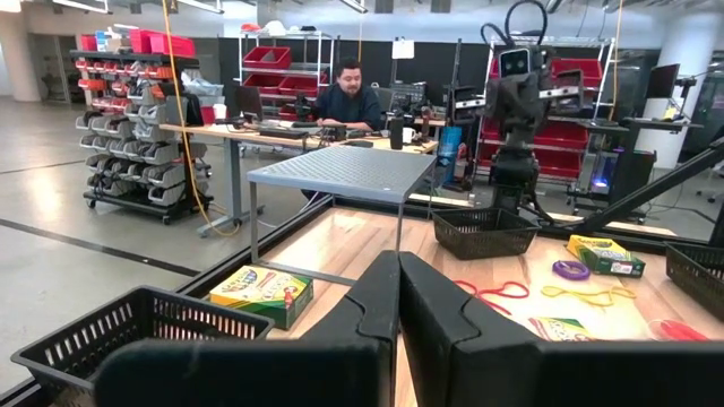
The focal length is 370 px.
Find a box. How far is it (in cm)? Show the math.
Location: (269, 293)
Endpoints: (218, 285), (305, 306)
Span in pixels = √((305 − 218)² + (306 − 285)²) = 89 px
True span ≈ 10.2 cm
Distance from the camera = focal length × true span / span in pixels = 370 × 10.2 / 89 = 42.4 cm
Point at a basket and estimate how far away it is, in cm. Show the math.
Location: (466, 239)
Endpoints: (435, 235), (536, 231)
Span in pixels = √((536 − 435)² + (235 − 231)²) = 101 px
True span ≈ 16.6 cm
Distance from the camera = focal length × true span / span in pixels = 370 × 16.6 / 101 = 60.8 cm
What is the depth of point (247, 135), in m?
2.15
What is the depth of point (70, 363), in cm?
29.2
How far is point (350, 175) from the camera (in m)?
0.51
